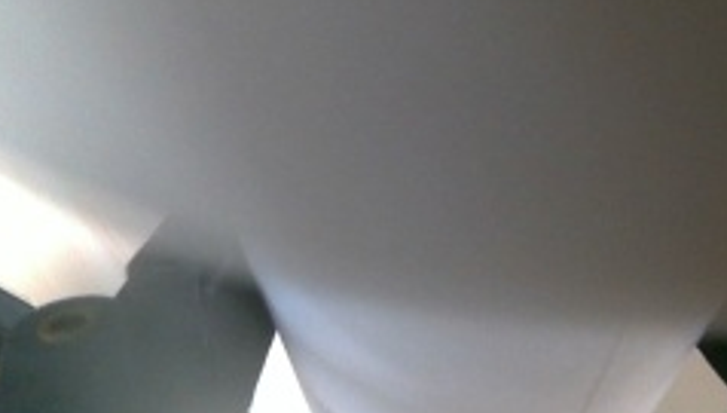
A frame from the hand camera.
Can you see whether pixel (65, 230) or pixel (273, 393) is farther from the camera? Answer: Pixel (65, 230)
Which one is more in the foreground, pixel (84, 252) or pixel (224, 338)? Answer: Pixel (224, 338)
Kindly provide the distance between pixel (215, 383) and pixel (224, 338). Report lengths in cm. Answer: 0.5 centimeters
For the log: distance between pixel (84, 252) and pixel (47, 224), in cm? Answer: 2.1 centimeters
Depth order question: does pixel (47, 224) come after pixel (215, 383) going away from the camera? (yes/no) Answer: Yes
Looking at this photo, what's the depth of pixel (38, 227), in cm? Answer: 25.2 centimeters
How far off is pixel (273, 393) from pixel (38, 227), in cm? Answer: 11.5 centimeters
